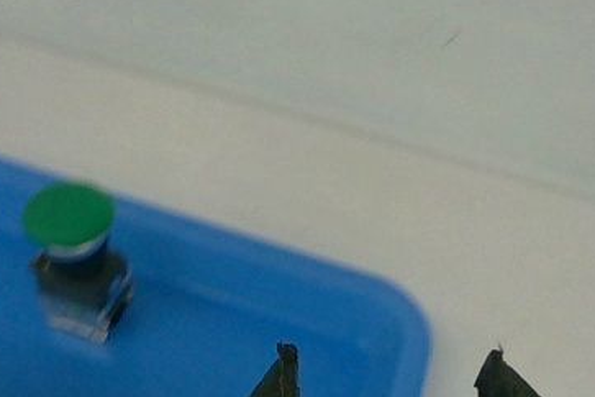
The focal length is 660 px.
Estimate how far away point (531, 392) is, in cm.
8.9
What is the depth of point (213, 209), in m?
0.40
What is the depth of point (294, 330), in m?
0.35
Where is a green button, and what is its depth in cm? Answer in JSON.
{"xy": [66, 215], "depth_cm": 27.9}
